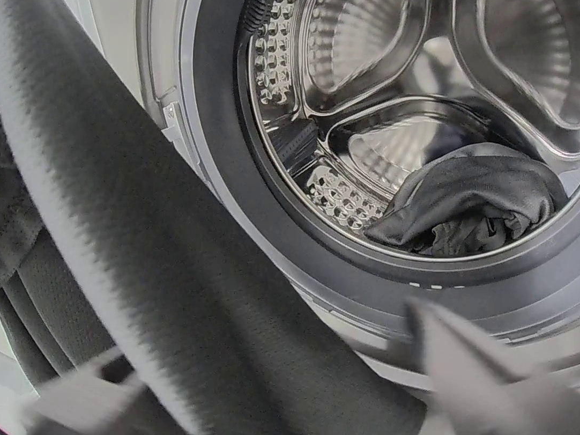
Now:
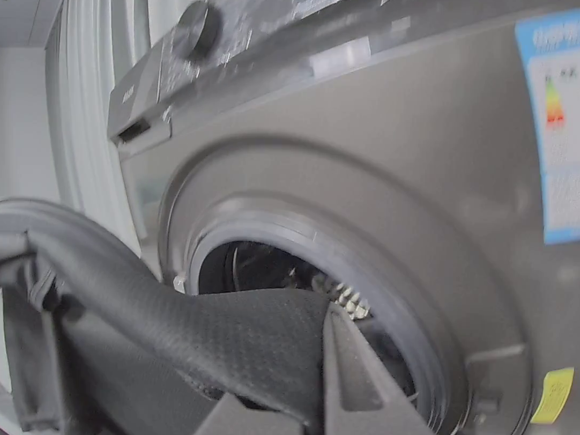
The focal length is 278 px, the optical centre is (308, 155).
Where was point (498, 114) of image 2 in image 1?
out of view
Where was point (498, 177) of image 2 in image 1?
out of view
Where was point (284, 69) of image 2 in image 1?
out of view
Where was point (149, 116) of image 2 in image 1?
out of view
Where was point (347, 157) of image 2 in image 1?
out of view
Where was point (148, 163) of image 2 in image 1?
out of view
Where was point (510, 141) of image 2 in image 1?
out of view
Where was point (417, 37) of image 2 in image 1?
out of view
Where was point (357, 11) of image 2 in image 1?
out of view
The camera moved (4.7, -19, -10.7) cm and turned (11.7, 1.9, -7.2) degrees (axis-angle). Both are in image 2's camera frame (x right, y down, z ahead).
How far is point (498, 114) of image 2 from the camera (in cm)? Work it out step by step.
Match in image 1: out of view, so can't triangulate
Estimated depth ≈ 12.4 cm
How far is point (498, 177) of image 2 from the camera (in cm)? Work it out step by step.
Match in image 1: out of view, so can't triangulate
Estimated depth ≈ 12.9 cm
